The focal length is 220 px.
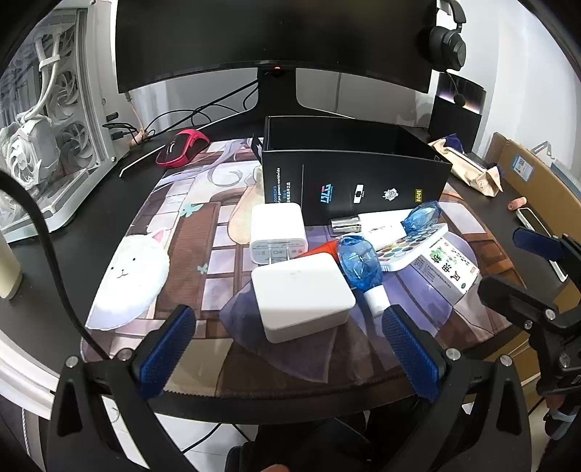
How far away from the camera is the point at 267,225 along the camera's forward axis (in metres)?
0.16

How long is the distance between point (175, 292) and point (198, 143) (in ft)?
0.90

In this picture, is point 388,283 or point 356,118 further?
point 356,118

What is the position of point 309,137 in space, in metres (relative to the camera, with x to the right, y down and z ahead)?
(0.024, -0.127, 0.251)

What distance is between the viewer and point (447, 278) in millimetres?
135

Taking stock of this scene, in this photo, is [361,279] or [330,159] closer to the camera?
[361,279]

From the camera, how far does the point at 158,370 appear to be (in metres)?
0.06

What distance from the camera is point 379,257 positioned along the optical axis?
153mm

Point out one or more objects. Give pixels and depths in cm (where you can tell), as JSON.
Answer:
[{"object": "flat white charger", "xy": [301, 299], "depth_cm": 12.3}, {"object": "white paint palette", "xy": [414, 247], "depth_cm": 14.3}, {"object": "printed desk mat", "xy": [174, 232], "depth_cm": 19.6}, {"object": "open black box", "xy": [356, 182], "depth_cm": 17.1}, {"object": "blue see-through tape roller", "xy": [359, 263]}, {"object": "silver cap", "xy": [346, 226], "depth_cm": 18.3}]

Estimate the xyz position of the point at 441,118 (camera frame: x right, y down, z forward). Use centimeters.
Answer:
(37.1, -30.0, 38.8)

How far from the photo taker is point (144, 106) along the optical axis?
452mm

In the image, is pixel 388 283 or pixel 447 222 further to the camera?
pixel 447 222

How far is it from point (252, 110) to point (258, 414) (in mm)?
543

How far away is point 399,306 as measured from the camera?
0.10 meters

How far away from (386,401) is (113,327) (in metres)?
0.20

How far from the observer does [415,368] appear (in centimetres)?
7.0

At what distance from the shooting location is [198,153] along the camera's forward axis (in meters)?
0.33

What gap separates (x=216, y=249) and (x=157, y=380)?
12.9cm
